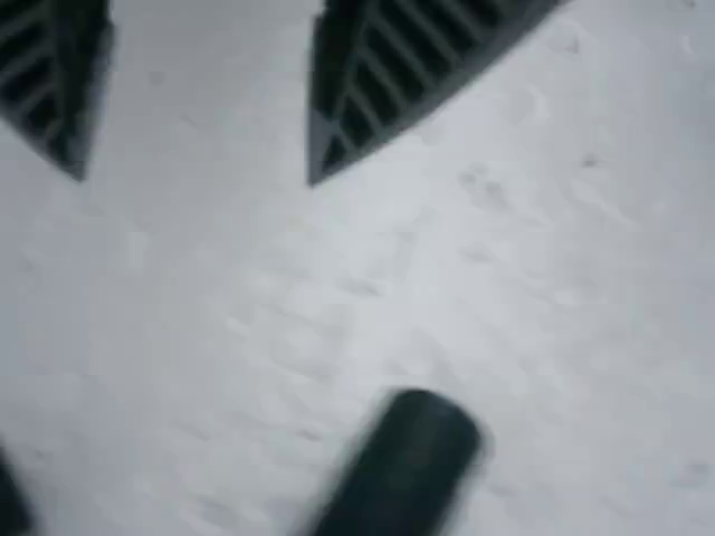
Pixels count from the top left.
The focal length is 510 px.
lens-to-point at (301, 66) distance (centimeters) ... 16
the point at (301, 108) distance to camera (centimeters) ... 17
